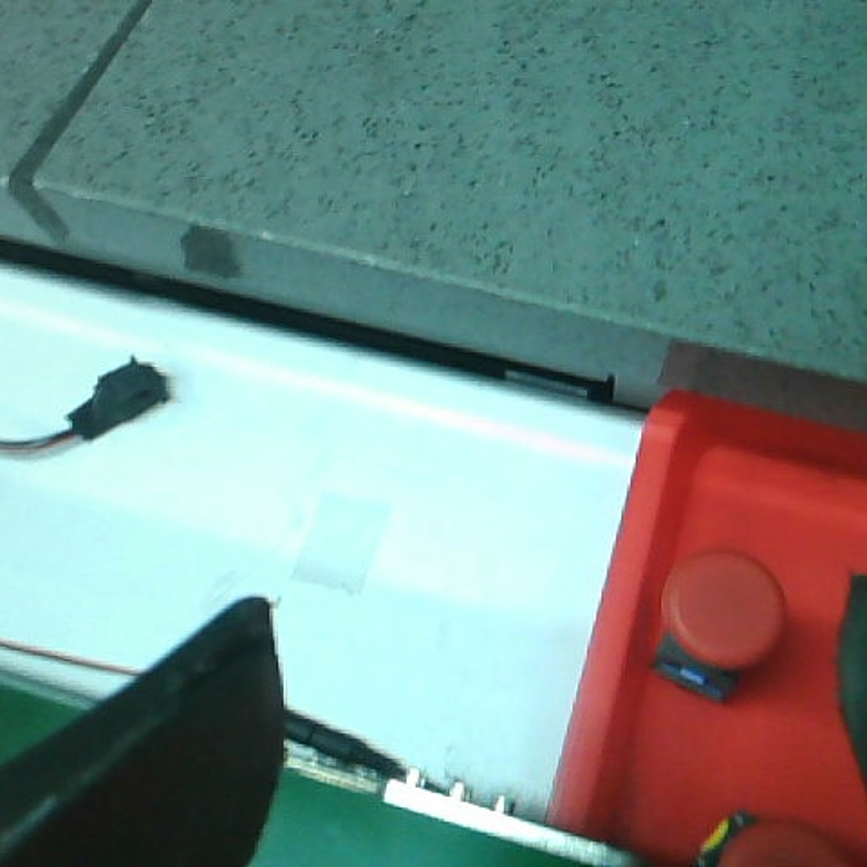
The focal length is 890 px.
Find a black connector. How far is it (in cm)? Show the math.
Position in the image: (130, 389)
Edge pixels: (103, 374), (127, 419)
Span in pixels = √((127 − 103)² + (419 − 374)²) = 51 px
True span ≈ 2.2 cm
Distance = focal length × true span / span in pixels = 890 × 2.2 / 51 = 38.4 cm
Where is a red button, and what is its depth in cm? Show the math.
Position in the image: (725, 605)
Edge pixels: (667, 581), (778, 636)
Span in pixels = √((778 − 667)² + (636 − 581)²) = 124 px
True span ≈ 3.8 cm
Distance = focal length × true span / span in pixels = 890 × 3.8 / 124 = 27.3 cm
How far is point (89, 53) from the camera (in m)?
0.363
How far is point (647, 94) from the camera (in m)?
0.347
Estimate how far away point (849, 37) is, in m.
0.356
